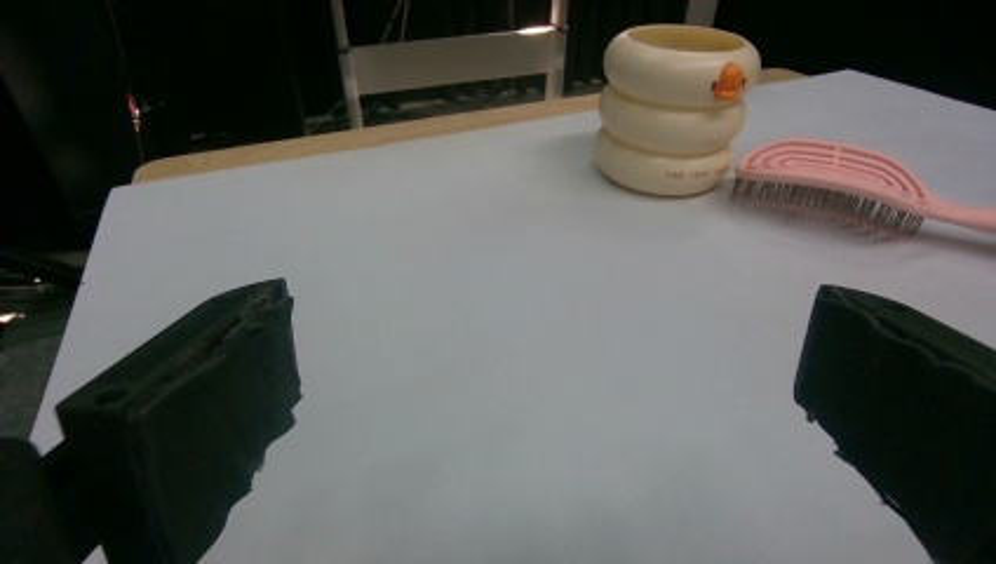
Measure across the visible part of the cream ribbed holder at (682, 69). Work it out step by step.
Physical size ≈ 9.8 cm
Opposite edges: (599, 101), (744, 117)
Size in the image = √((744 − 599)² + (117 − 101)²) = 146 px
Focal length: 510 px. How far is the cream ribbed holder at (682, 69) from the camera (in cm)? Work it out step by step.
Distance = focal length × physical size ÷ size in the image = 510 × 9.8 ÷ 146 = 34.2 cm
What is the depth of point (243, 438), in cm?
7.1
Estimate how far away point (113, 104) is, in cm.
112.2
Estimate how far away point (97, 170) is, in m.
1.133
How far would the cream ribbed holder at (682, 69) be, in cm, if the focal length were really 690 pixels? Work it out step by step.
Distance = focal length × physical size ÷ size in the image = 690 × 9.8 ÷ 146 = 46.3 cm
